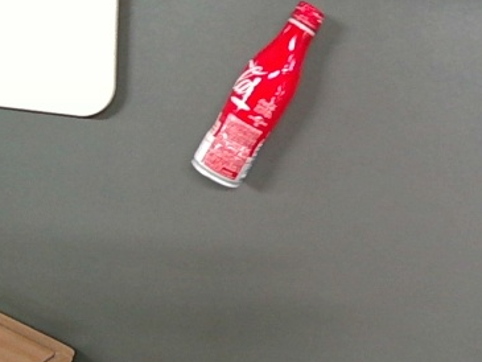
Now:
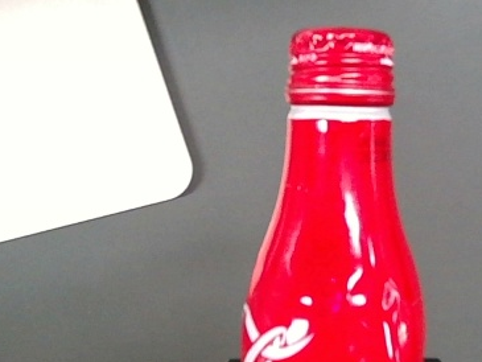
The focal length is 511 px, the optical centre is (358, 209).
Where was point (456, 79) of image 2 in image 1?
[398, 105]
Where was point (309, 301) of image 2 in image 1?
moved
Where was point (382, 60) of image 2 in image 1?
moved
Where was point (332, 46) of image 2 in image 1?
moved
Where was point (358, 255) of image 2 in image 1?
moved
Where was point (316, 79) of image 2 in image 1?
moved
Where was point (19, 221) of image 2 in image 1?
out of view
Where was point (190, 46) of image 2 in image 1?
out of view
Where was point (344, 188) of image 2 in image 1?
moved
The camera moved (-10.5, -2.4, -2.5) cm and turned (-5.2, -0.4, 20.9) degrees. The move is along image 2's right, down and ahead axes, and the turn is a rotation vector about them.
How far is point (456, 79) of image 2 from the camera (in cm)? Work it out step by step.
In image 1: (398, 105)
Lens distortion: small
Without the rotation = (398, 105) rotated by (5.2, 0.4, -20.9) degrees = (353, 48)
Shift in x = 353 - 456 = -103 px
Pixels from centre = 353 - 358 = -5 px
Depth = (focal length × move right - pixels from centre × move ahead) / shift = (511 × (-10.5) - (-5) × (-2.5)) / (-103) = (-5365.5 - 12.5) / (-103) = -5378 / (-103) = 52.2 cm
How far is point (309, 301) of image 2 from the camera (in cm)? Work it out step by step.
In image 1: it moved, so can't triangulate
Estimated depth ≈ 12.2 cm
